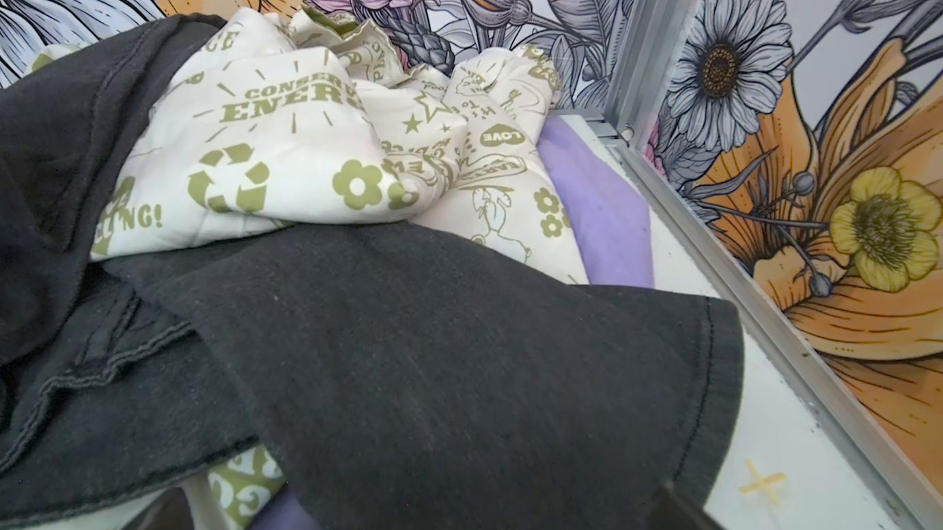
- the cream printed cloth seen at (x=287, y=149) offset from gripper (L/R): Left: 4.5cm.
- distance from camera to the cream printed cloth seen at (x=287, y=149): 16.3cm.
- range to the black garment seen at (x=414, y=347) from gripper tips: 5.7cm.
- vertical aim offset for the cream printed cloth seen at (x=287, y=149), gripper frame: Up: 4.4cm.
